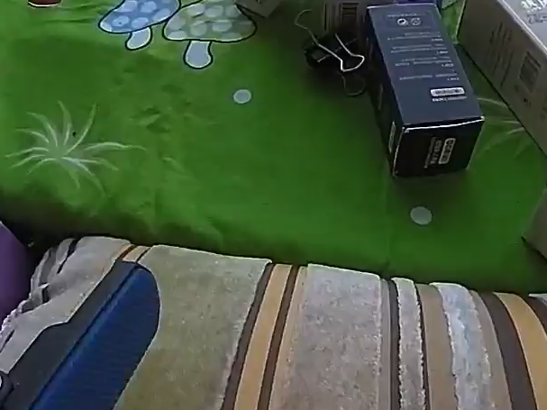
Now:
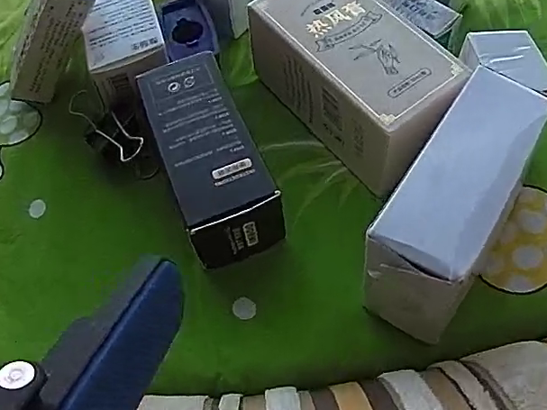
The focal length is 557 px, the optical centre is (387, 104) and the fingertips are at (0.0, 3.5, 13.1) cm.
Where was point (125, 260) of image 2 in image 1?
[323, 154]
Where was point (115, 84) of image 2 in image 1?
[344, 10]
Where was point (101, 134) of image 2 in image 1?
[322, 48]
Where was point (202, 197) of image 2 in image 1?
[419, 107]
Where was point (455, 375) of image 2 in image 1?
out of view
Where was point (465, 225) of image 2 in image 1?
out of view
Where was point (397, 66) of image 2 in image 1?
out of view
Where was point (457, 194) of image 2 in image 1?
out of view
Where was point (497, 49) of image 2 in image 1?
out of view
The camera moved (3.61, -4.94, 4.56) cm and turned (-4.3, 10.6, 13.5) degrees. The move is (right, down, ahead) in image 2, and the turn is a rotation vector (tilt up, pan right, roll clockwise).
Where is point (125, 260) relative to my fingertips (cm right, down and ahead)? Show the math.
In image 1: (323, 154)
Lens distortion: too large to triangulate
Depth by eye: about 21.4 cm
Right of the camera: about -11.3 cm
Down from the camera: about 6.7 cm
Offset = (right, down, depth) - fingertips = (-11.3, 6.7, 21.4) - (0.0, 3.5, 13.1) = (-11.3, 3.2, 8.3) cm
Between the fingers? no
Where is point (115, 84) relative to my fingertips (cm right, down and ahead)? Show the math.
In image 1: (344, 10)
Lens distortion: too large to triangulate
Depth by eye: about 23.7 cm
Right of the camera: about -12.7 cm
Down from the camera: about -1.0 cm
Offset = (right, down, depth) - fingertips = (-12.7, -1.0, 23.7) - (0.0, 3.5, 13.1) = (-12.7, -4.5, 10.6) cm
Between the fingers? no
